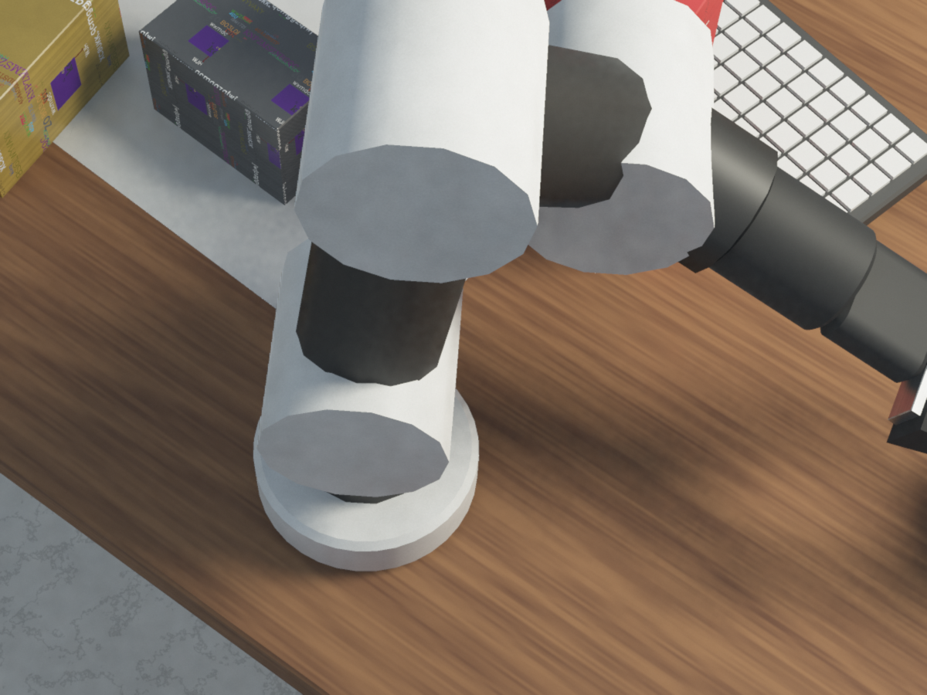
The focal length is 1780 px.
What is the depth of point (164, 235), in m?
1.078
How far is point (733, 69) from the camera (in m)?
1.133
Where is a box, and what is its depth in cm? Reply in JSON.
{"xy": [235, 83], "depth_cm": 104.1}
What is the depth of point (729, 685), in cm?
94.6
